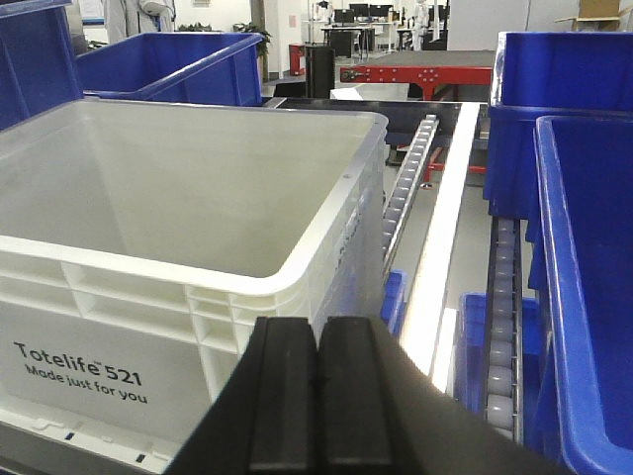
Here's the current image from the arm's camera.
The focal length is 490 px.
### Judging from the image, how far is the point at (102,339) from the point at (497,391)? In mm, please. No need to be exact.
361

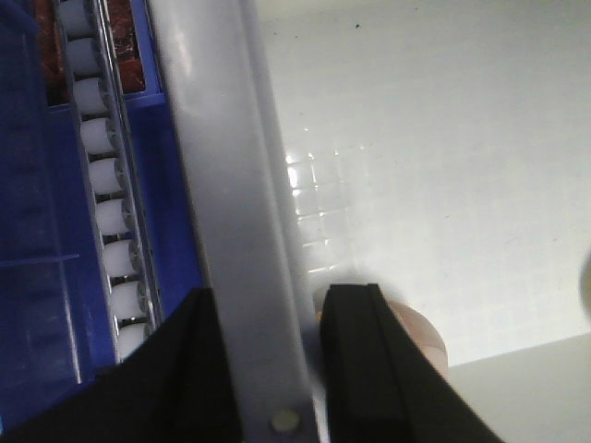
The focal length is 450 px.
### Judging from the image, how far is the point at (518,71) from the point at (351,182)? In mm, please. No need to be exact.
142

